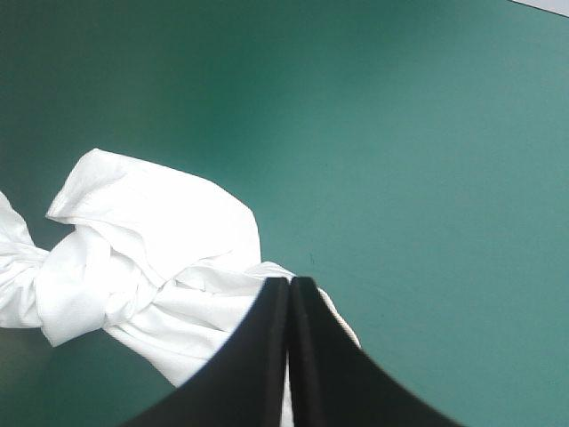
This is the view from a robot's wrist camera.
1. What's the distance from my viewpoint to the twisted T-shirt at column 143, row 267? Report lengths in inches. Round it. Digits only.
15
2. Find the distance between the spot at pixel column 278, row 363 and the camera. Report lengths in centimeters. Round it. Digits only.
8
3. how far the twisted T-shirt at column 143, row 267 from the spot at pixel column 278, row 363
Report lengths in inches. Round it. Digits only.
13
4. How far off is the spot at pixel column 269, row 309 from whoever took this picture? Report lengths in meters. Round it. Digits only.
0.10
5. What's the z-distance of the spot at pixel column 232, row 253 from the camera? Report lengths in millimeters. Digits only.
396
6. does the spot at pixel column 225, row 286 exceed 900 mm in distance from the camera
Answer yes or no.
no
